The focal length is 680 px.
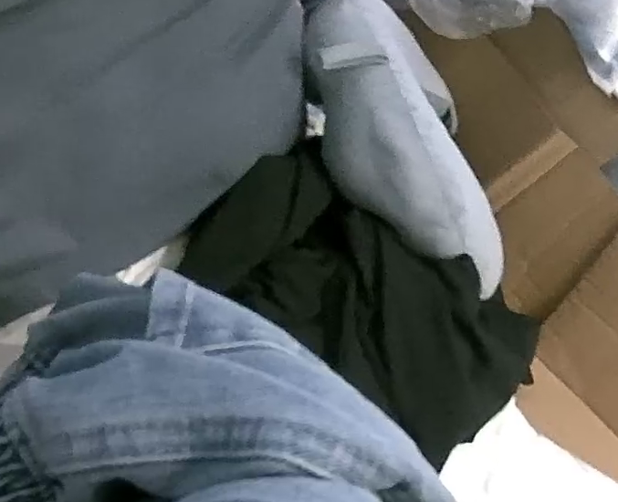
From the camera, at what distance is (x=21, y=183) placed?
364mm

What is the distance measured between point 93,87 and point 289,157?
18.5 cm

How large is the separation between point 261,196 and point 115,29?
173mm

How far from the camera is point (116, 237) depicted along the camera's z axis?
0.440 meters

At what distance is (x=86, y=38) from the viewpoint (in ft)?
1.174

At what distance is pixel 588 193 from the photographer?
669mm

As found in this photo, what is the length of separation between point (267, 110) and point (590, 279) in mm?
400

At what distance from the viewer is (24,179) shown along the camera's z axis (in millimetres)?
365

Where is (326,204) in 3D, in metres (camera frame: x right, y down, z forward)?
(0.013, -0.035, 0.520)

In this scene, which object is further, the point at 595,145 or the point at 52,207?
the point at 595,145

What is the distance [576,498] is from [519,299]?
10.76 inches

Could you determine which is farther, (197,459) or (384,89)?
(384,89)

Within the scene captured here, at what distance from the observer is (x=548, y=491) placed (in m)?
0.509

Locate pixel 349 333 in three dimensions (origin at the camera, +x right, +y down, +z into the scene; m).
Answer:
(0.027, 0.055, 0.452)

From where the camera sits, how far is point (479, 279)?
510mm

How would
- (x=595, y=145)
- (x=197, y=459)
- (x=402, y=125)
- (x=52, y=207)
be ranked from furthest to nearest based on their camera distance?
(x=595, y=145) > (x=402, y=125) > (x=52, y=207) > (x=197, y=459)

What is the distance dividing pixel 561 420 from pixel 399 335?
0.295m

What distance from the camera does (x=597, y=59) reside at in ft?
1.981

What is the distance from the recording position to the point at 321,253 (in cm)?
49.9

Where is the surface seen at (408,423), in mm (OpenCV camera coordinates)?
(66, 114, 438)

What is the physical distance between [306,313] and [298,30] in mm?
223

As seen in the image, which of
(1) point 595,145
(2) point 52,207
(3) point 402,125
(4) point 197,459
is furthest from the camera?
(1) point 595,145
